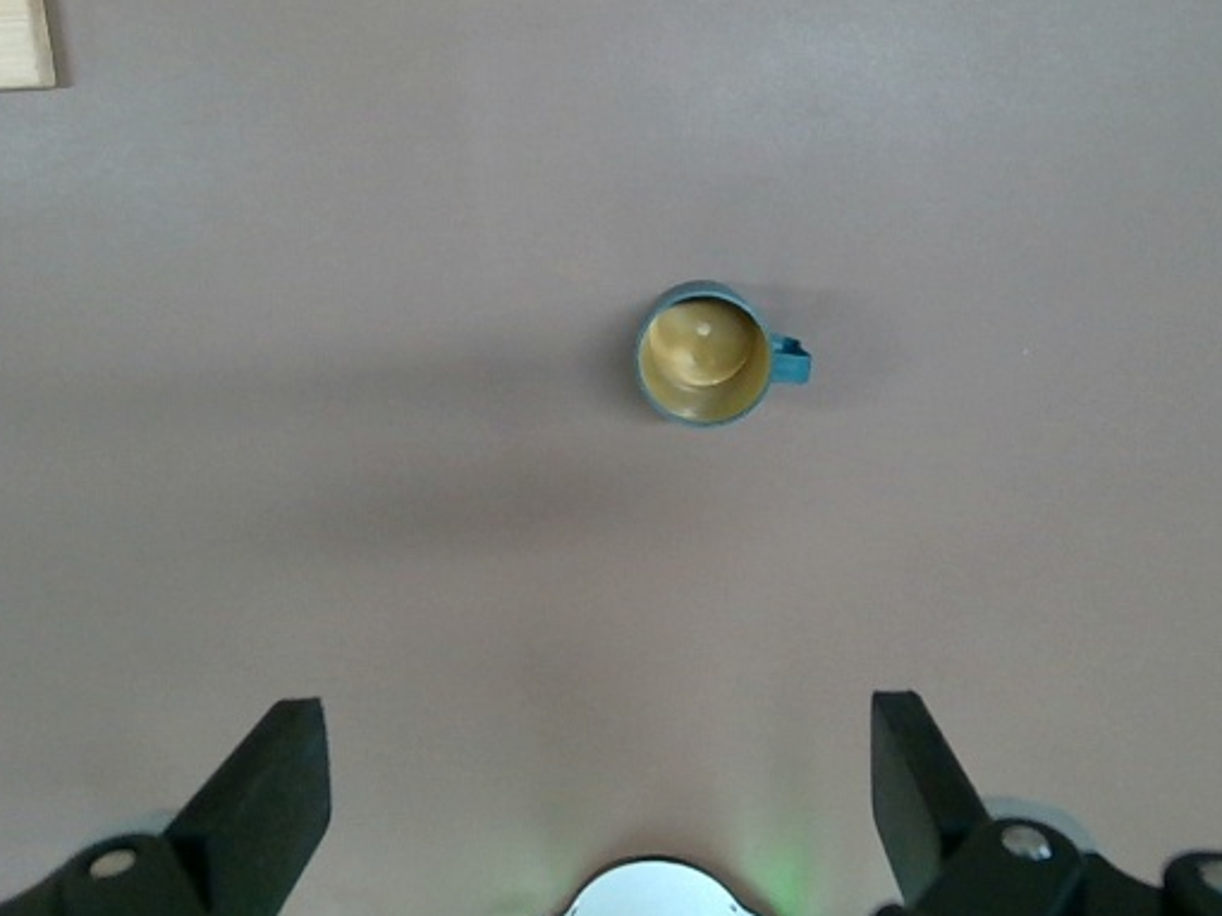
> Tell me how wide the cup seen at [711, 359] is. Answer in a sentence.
The cup seen at [711, 359] is roughly 9.7 cm across.
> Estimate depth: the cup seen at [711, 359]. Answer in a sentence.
The camera is separated from the cup seen at [711, 359] by 64.0 cm.
